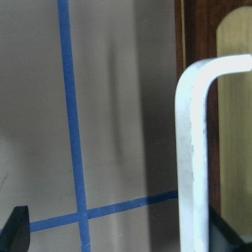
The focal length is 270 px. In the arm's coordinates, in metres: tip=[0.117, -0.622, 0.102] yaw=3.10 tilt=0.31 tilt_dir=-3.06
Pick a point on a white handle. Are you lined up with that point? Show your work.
White handle: at (190, 148)
Where the gripper would land: (68, 166)
Error right in the picture ≈ 0.031 m
Error up in the picture ≈ 0.042 m
Picture right, in the arm's axes = (cos(yaw), sin(yaw)) = (cos(3.10), sin(3.10)) = (-0.999, 0.042)
Picture up, in the arm's axes = (-sin(yaw), cos(yaw)) = (-0.042, -0.999)
Move = error right × picture right + error up × picture up = 0.031 × (-0.999, 0.042) + 0.042 × (-0.042, -0.999) = (-0.033, -0.041) m
Goal = tip + move = (0.117, -0.622) + (-0.033, -0.041) = (0.084, -0.663) m
Length of the move = √((-0.033)² + (-0.041)²) = 0.053 m
Lined up (within 0.02 m)? 0.053 ≥ 0.02, so no
